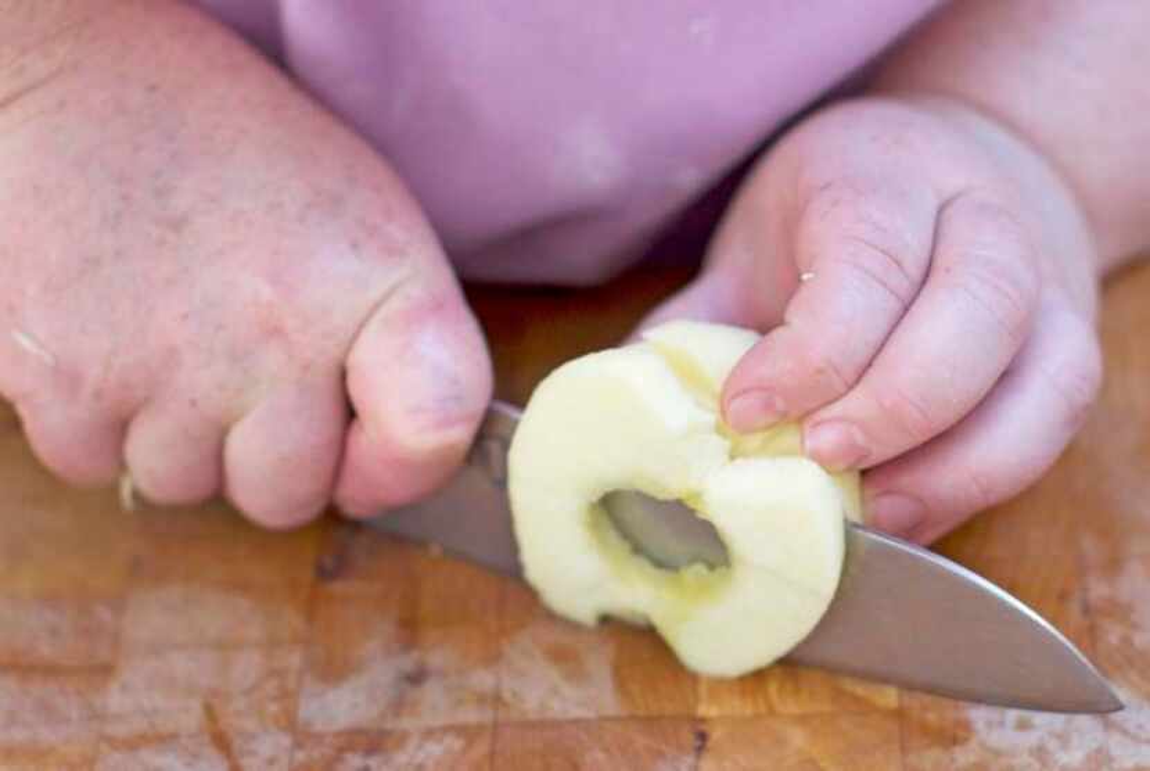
The apple slice at [694, 469] has a width of 7.2 centimetres.
The 3D distance between the apple slice at [694, 469] and the knife at [858, 624] comes to 5.0 centimetres.
Relative to the camera, the knife sits at a depth of 63.4 centimetres.
